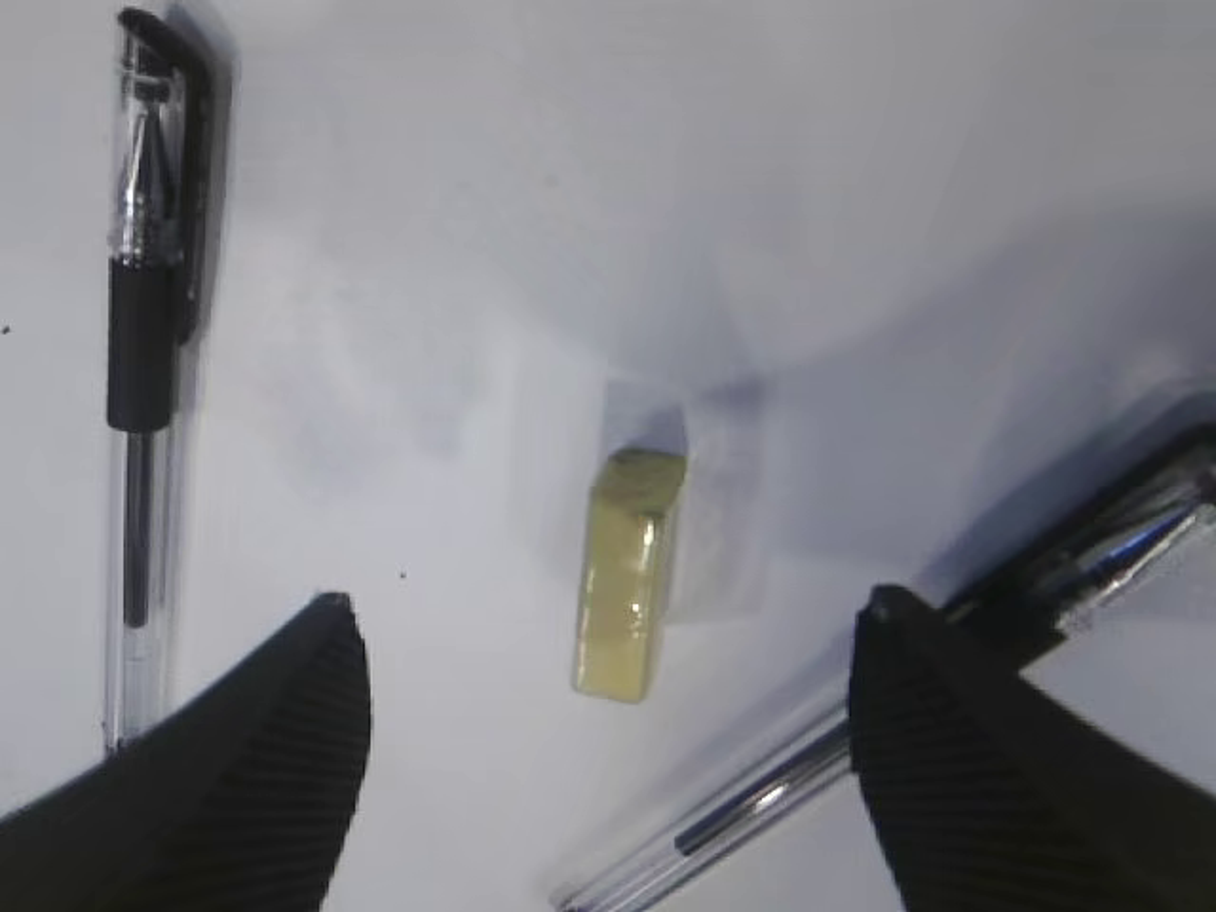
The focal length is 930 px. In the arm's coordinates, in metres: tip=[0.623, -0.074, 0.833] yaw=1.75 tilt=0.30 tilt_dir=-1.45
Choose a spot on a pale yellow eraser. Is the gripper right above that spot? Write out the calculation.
Pale yellow eraser: at (631, 513)
Where the gripper would land: (628, 565)
Error right in the picture ≈ -0.001 m
Error up in the picture ≈ 0.008 m
Picture right, in the arm's axes = (cos(yaw), sin(yaw)) = (cos(1.75), sin(1.75)) = (-0.178, 0.984)
Picture up, in the arm's axes = (-sin(yaw), cos(yaw)) = (-0.984, -0.178)
Move = error right · picture right + error up · picture up = -0.001 · (-0.178, 0.984) + 0.008 · (-0.984, -0.178) = (-0.008, -0.002) m
Target = tip + move = (0.623, -0.074) + (-0.008, -0.002) = (0.615, -0.076) m
Length of the move = √((-0.008)² + (-0.002)²) = 0.008 m
Lined up (within 0.02 m)? 0.008 < 0.02, so yes
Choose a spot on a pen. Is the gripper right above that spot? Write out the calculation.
Pen: at (162, 137)
Where the gripper would land: (628, 565)
Error right in the picture ≈ -0.082 m
Error up in the picture ≈ 0.053 m
Picture right, in the arm's axes = (cos(yaw), sin(yaw)) = (cos(1.75), sin(1.75)) = (-0.178, 0.984)
Picture up, in the arm's axes = (-sin(yaw), cos(yaw)) = (-0.984, -0.178)
Move = error right · picture right + error up · picture up = -0.082 · (-0.178, 0.984) + 0.053 · (-0.984, -0.178) = (-0.038, -0.090) m
Target = tip + move = (0.623, -0.074) + (-0.038, -0.090) = (0.585, -0.164) m
Length of the move = √((-0.038)² + (-0.090)²) = 0.098 m
Lined up (within 0.02 m)? 0.098 ≥ 0.02, so no
